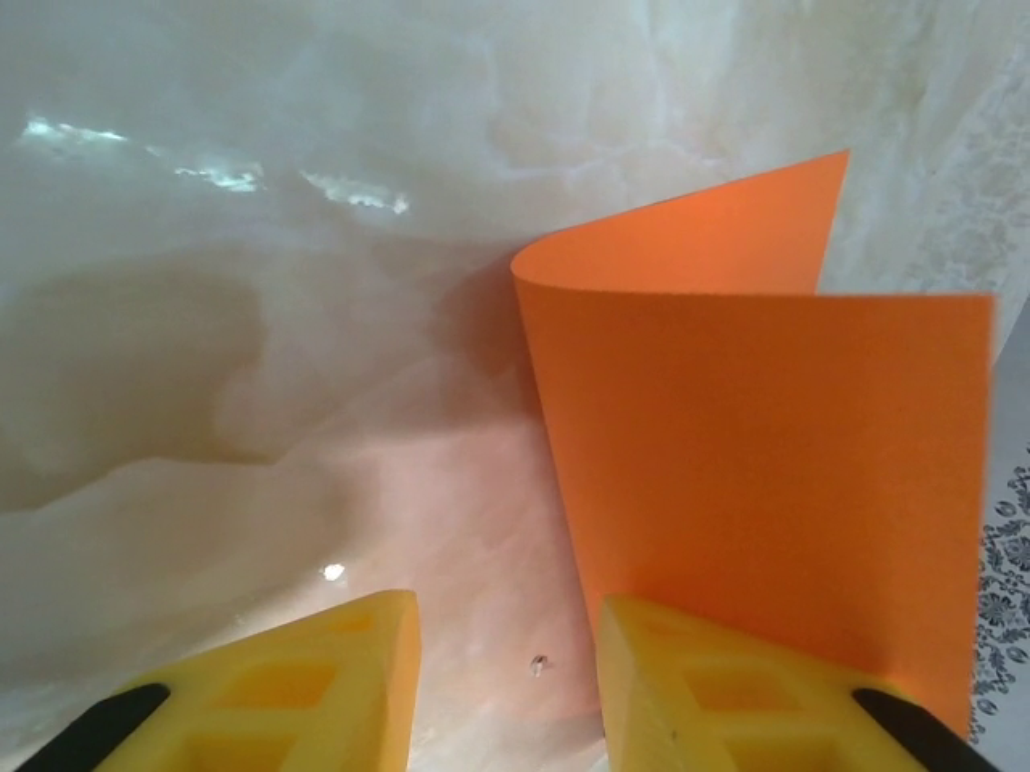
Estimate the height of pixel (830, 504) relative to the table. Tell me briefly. It's 57mm up.
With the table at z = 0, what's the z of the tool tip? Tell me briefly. I'd estimate 26mm.
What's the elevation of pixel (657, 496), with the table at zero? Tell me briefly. Its height is 37mm.
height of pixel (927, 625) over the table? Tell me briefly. Its height is 70mm.
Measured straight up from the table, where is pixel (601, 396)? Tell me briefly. Its height is 26mm.
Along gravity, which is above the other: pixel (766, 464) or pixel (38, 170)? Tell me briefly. Pixel (766, 464) is higher.
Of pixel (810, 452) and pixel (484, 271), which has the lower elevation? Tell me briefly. It's pixel (484, 271).
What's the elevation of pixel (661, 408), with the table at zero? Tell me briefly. It's 36mm up.
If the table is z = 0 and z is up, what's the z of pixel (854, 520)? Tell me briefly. Its height is 60mm.
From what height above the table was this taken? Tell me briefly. The camera is at 74mm.
